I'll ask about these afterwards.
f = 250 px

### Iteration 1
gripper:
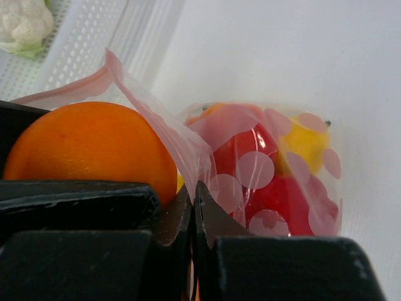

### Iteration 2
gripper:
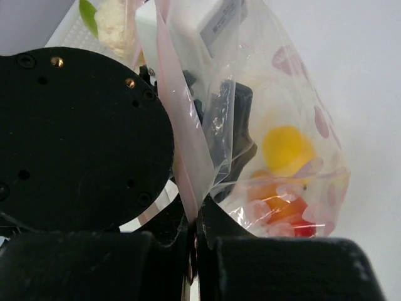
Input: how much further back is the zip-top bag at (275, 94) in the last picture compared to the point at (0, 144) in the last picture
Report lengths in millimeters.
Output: 339 mm
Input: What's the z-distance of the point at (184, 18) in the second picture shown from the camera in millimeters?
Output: 131 mm
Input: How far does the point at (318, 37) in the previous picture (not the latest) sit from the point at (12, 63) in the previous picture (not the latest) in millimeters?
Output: 472 mm
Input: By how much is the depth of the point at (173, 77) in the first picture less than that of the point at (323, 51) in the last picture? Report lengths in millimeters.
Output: 83 mm
